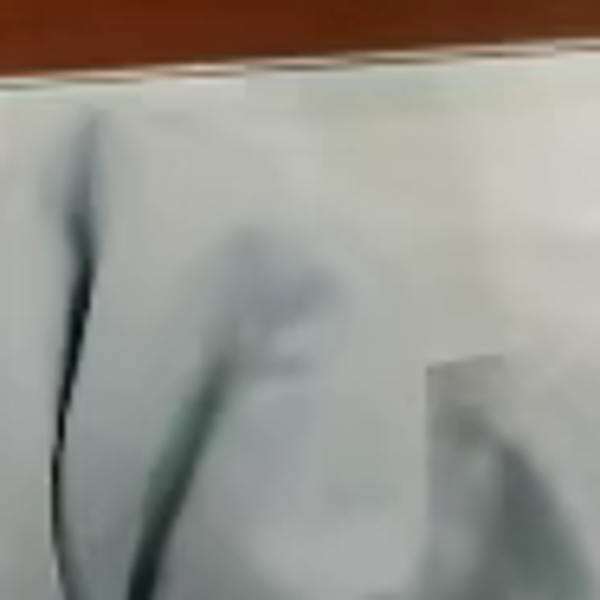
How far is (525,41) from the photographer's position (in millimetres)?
410

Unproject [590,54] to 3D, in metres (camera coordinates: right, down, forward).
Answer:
(0.073, -0.062, 0.409)

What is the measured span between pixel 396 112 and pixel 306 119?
0.89 inches

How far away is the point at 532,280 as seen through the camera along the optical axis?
371 millimetres

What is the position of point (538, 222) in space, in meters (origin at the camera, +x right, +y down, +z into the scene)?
(0.056, -0.018, 0.380)

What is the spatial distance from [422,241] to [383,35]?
6.6 centimetres

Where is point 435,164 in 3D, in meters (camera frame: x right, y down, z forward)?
(0.033, -0.033, 0.388)

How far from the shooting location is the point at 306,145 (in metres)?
0.389

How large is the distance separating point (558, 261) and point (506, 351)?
0.031m

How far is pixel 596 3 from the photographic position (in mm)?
412

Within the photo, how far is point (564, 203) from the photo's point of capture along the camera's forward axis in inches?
15.09

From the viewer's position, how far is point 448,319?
0.364 metres

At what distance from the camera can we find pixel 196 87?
397mm

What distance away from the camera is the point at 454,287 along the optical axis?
369 mm

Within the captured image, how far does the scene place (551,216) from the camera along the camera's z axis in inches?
14.99
